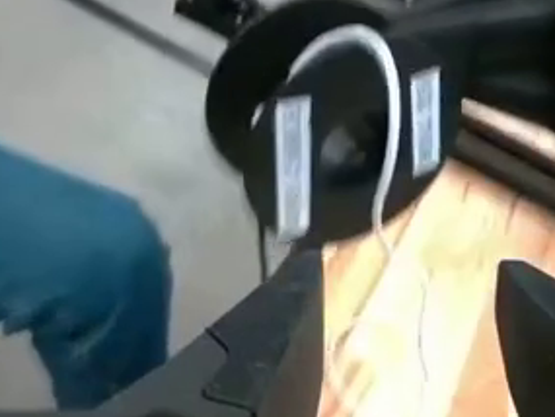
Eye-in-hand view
Work out which of point (197, 201) and point (437, 158) is closer to the camera.
Point (437, 158).
At what distance from the camera does point (423, 43) appear in cm?
~18 cm.
Which is nearer to us in this shot, point (37, 149) or point (421, 75)?
Point (421, 75).
Which of these is closer to the viewer: point (474, 228) or point (532, 108)?
Point (532, 108).
